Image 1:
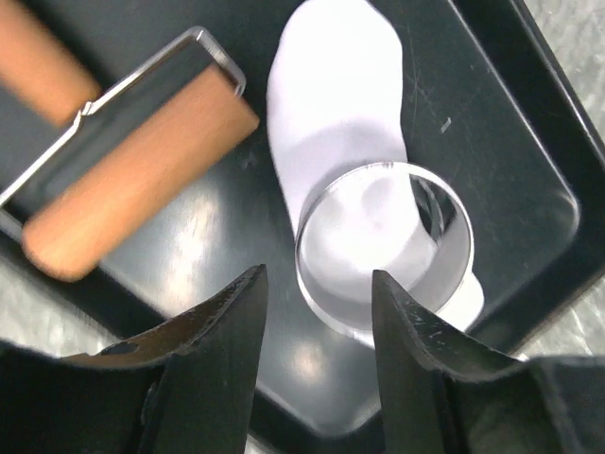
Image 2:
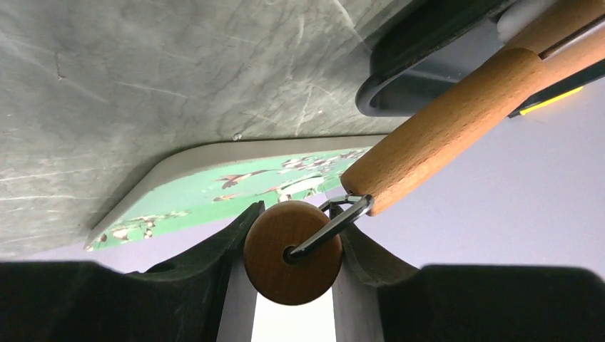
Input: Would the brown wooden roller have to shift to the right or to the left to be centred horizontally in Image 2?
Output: left
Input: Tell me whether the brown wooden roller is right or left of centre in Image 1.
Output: left
